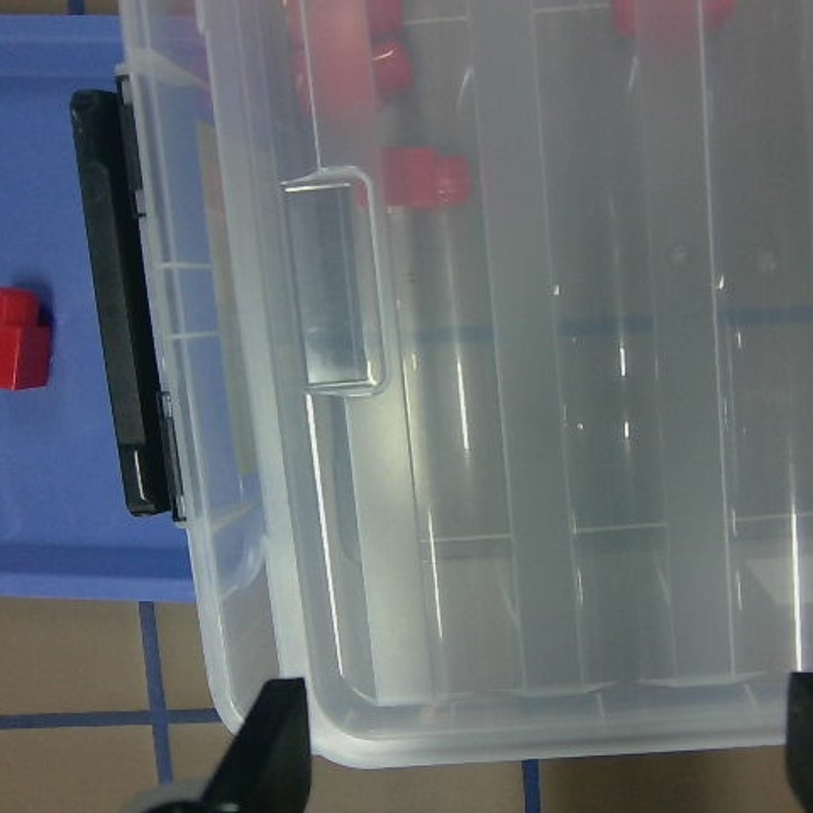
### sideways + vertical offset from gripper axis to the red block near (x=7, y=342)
Correction is 28.7 cm to the left and 6.2 cm up.

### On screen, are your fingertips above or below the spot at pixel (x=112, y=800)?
In the 2D image, the fingertips are above the spot at pixel (x=112, y=800).

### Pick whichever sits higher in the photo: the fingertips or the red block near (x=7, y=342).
In the photo, the red block near (x=7, y=342) appears higher than the fingertips.

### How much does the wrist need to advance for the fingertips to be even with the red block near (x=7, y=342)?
Close to 29.7 cm.

